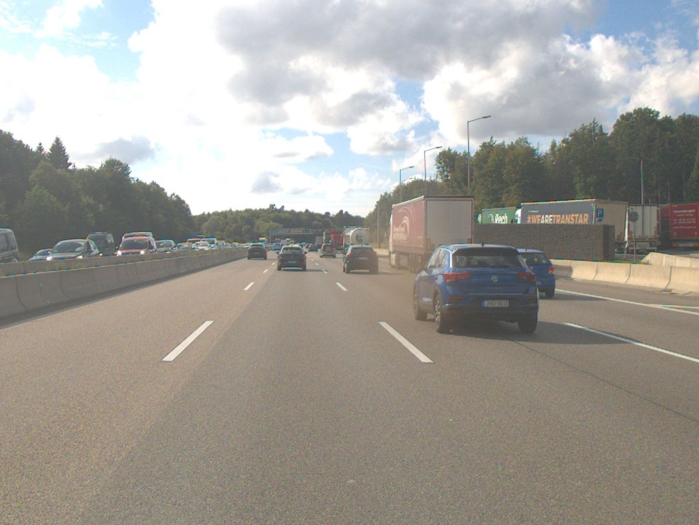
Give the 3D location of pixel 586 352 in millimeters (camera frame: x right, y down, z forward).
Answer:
(3431, 1239, 12324)

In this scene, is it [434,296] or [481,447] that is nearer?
[481,447]

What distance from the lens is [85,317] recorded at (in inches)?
691

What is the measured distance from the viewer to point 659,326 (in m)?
16.5

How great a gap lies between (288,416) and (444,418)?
139cm

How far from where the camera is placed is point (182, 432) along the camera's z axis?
22.7 ft

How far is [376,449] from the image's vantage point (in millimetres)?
6498

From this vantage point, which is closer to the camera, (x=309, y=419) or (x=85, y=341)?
(x=309, y=419)

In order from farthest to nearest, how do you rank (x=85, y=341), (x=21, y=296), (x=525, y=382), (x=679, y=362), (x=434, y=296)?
(x=21, y=296), (x=434, y=296), (x=85, y=341), (x=679, y=362), (x=525, y=382)

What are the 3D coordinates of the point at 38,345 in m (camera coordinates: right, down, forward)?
(-4.80, 1.22, 12.75)

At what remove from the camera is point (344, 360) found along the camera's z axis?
446 inches

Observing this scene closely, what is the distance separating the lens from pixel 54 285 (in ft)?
68.9

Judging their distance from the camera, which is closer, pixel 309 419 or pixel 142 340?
pixel 309 419

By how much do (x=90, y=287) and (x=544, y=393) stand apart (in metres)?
18.4

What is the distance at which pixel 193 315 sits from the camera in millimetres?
18219

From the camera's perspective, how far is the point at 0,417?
293 inches

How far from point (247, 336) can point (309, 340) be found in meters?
1.09

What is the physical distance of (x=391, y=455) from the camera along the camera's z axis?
6.19 metres

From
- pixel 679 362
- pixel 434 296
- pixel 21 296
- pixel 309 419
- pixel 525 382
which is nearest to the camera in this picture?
pixel 309 419

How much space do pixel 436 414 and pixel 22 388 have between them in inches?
175

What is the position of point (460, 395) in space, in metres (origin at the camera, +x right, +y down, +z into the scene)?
(1.14, 1.31, 8.73)

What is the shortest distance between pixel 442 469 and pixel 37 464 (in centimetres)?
285

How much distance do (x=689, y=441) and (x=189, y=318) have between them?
40.2 ft
